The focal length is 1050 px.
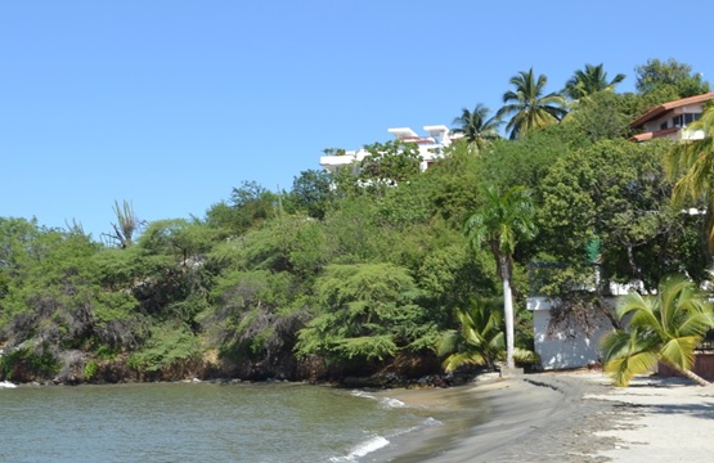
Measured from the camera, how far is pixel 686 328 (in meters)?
26.4

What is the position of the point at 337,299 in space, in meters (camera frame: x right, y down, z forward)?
(-0.81, 2.79, 43.04)

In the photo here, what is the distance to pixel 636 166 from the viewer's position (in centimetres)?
3446

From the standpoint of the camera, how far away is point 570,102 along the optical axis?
70.8 m

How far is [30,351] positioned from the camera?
5537 centimetres

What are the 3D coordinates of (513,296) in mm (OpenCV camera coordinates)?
(5879, 2464, 39708)

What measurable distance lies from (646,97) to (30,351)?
37014 mm

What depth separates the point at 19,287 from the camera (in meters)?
57.1

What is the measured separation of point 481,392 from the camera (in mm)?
34477

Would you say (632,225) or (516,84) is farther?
(516,84)

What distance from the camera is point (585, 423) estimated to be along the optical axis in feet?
60.3

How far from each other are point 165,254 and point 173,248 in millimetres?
582

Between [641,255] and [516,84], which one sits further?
[516,84]

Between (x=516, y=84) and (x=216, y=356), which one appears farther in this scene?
(x=516, y=84)

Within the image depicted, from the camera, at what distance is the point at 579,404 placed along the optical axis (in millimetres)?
23532

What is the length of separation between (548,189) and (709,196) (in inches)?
310

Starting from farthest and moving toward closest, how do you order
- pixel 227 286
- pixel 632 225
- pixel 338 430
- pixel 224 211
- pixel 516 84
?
pixel 516 84
pixel 224 211
pixel 227 286
pixel 632 225
pixel 338 430

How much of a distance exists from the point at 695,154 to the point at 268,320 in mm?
24040

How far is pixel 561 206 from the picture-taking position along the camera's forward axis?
35593 millimetres

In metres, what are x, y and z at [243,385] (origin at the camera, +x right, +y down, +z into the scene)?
(-5.29, 7.18, 48.55)

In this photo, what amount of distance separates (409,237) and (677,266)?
42.9 feet

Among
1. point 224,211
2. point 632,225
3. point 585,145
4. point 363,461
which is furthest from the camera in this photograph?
point 224,211

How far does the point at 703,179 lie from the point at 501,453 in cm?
1517
